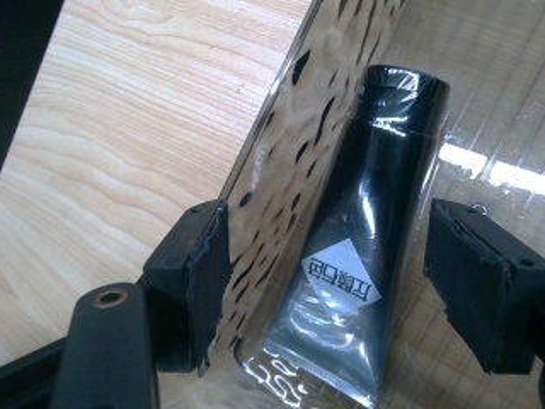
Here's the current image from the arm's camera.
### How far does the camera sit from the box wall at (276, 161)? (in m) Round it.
0.14 metres

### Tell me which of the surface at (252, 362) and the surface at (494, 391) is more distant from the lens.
the surface at (252, 362)

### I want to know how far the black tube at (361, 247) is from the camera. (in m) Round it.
0.15 metres

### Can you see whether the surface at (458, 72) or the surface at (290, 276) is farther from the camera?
the surface at (290, 276)

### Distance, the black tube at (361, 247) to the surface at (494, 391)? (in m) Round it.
0.09 metres

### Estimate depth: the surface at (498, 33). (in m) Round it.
0.16 metres

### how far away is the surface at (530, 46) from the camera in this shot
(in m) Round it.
0.15 metres

